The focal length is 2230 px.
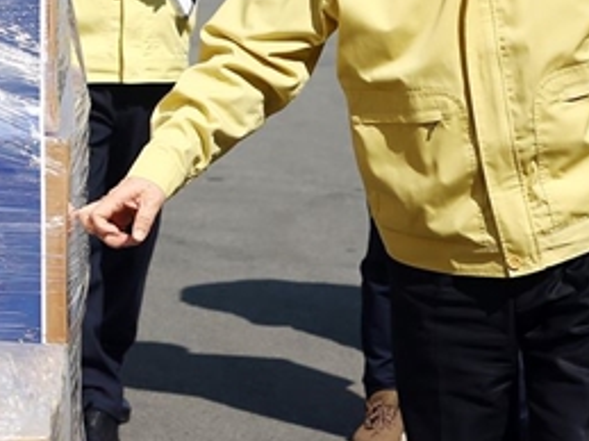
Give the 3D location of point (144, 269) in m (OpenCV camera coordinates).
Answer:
(-0.40, 0.13, 6.00)

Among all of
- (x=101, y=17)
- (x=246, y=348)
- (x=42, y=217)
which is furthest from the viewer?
(x=246, y=348)

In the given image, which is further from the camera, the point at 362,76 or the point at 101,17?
the point at 101,17

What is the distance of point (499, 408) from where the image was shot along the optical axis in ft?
12.4

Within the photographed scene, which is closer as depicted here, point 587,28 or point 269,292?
point 587,28

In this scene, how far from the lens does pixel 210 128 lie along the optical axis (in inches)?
144

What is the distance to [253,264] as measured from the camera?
8.20 metres

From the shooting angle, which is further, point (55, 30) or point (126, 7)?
point (126, 7)

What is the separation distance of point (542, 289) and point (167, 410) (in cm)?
282

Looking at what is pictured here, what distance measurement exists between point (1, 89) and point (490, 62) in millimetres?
779

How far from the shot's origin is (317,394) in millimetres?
6521

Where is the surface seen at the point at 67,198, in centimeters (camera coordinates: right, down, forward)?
(-36, -3, 354)

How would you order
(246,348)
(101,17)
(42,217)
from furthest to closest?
(246,348) → (101,17) → (42,217)

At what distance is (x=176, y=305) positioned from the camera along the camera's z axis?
25.0 ft

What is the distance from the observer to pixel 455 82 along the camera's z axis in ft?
11.7

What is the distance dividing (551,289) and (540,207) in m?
0.15

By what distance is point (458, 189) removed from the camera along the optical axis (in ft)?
11.8

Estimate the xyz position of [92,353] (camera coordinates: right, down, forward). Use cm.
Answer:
(-53, 35, 588)

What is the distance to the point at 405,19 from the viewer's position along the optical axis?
357cm

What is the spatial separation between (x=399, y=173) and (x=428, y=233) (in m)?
0.11

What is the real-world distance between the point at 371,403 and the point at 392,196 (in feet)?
7.60

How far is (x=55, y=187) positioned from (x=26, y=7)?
0.31 metres

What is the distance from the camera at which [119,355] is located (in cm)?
600
